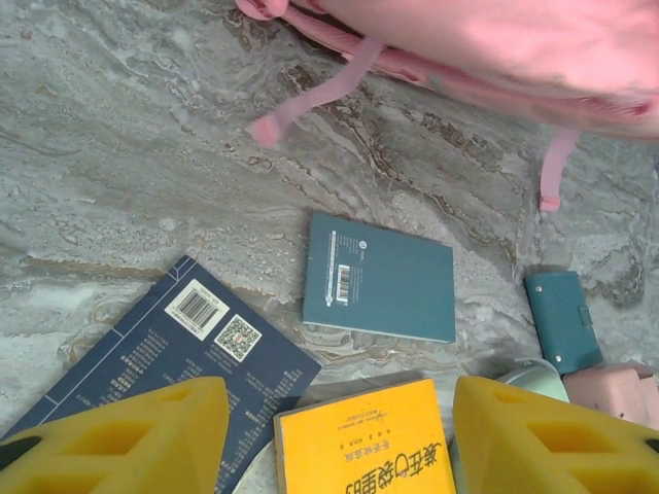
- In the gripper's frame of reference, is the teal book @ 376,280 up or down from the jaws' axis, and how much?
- 10.2 centimetres down
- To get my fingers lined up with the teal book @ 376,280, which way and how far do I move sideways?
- 3.1 centimetres right
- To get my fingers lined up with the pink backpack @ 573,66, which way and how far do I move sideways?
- 12.0 centimetres right
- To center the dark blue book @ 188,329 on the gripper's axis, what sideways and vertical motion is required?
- 10.2 centimetres left, then 9.7 centimetres down
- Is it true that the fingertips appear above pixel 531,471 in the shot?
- yes
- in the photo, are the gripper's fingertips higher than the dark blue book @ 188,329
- no
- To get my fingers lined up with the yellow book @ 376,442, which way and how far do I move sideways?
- 2.8 centimetres right
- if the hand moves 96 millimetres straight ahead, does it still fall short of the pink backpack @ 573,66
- yes
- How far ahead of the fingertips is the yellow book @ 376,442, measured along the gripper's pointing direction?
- ~14.0 centimetres
